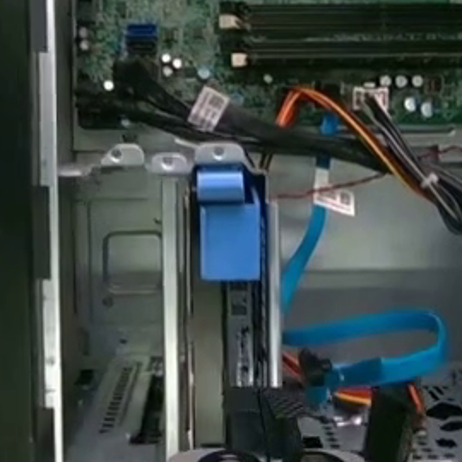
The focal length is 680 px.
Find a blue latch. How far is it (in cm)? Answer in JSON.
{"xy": [230, 209], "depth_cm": 23.9}
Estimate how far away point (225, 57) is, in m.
0.377
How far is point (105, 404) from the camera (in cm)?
31.6
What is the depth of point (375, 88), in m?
0.363
